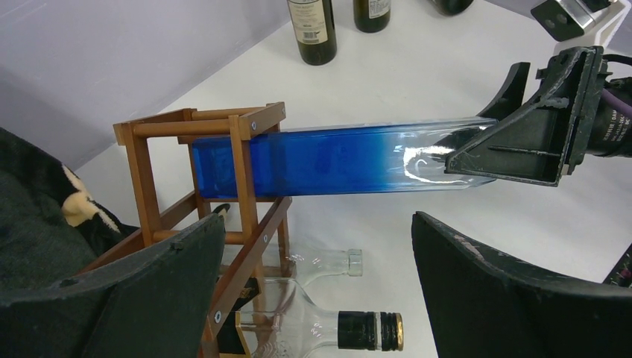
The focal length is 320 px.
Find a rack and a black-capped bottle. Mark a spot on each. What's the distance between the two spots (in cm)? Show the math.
Rack: pixel (187, 123), depth ≈ 28.7 cm
Black-capped bottle: pixel (319, 22), depth ≈ 54.9 cm
Gap across the image ≈ 24.7 cm
Depth gap = 54.9 − 28.7 = 26.2 cm
Total distance = √(gap across the image² + depth gap²) = √(24.7² + 26.2²) = 36.0 cm
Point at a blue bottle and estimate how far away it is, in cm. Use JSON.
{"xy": [375, 158], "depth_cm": 29.1}
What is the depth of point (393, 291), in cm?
40.7
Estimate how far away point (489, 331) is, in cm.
8.1
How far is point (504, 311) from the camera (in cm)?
7.4
